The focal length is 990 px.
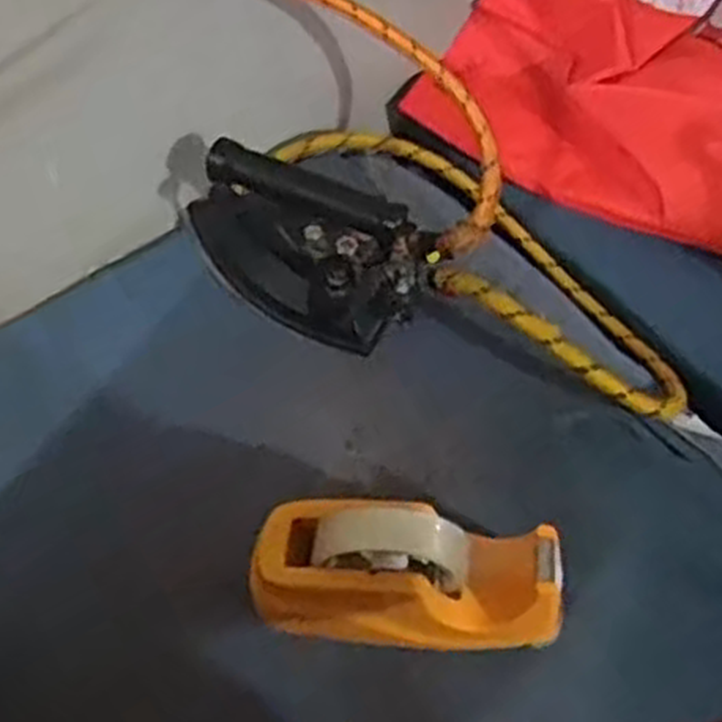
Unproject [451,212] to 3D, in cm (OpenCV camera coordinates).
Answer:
(8.4, -13.9, 91.4)

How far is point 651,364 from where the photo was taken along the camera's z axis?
32.56 inches

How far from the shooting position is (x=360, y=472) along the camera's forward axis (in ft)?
2.453

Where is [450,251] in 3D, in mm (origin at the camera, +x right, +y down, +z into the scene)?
(72, -89, 798)

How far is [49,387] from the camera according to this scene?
0.784 m

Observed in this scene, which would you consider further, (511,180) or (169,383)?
(511,180)

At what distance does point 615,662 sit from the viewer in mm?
687

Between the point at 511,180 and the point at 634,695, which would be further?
the point at 511,180

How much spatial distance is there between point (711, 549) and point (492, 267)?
0.323m

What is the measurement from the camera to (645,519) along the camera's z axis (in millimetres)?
718

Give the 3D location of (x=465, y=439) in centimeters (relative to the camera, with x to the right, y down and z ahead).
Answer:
(8.0, 5.9, 75.6)

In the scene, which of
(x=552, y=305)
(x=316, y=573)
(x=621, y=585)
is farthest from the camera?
(x=552, y=305)

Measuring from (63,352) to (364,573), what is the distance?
0.318 m

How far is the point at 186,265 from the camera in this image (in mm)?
836

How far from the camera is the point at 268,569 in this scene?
0.642 meters

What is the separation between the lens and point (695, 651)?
67.1 centimetres

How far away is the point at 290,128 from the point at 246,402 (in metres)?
0.261

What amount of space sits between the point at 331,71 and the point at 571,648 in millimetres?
512

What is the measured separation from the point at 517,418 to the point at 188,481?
0.829ft

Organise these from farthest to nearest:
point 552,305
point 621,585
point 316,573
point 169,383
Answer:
point 552,305, point 169,383, point 621,585, point 316,573

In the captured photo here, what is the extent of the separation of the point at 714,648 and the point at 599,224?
1.345ft

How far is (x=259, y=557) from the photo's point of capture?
65.0cm

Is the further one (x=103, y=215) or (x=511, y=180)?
(x=511, y=180)
